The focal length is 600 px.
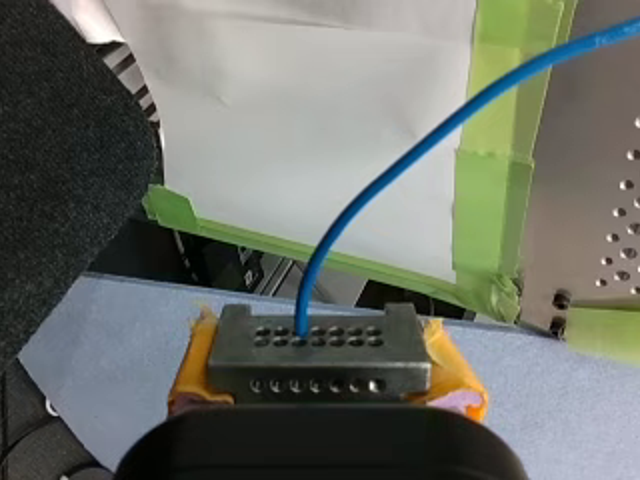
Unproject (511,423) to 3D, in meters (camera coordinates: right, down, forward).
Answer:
(0.161, 0.154, 0.508)

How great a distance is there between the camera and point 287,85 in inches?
15.33

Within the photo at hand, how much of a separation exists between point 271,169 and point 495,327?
0.205 metres

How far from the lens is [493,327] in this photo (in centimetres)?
45.2

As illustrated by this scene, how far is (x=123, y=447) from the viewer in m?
0.764

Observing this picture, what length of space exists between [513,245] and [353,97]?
140mm

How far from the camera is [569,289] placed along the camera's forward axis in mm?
399

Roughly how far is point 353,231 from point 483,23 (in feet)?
0.636

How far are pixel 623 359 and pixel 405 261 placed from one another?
0.526 ft

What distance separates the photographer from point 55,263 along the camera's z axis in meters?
0.434

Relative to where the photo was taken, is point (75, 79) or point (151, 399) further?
point (151, 399)

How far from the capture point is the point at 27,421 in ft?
2.359

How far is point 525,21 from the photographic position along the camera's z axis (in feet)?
0.942

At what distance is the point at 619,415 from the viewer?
467 mm

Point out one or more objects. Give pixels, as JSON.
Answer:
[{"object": "blue cable", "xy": [399, 171]}]

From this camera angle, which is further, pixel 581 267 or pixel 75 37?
pixel 75 37

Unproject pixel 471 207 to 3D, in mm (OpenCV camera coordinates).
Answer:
(96, -21, 385)

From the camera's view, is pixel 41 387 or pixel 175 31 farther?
pixel 41 387
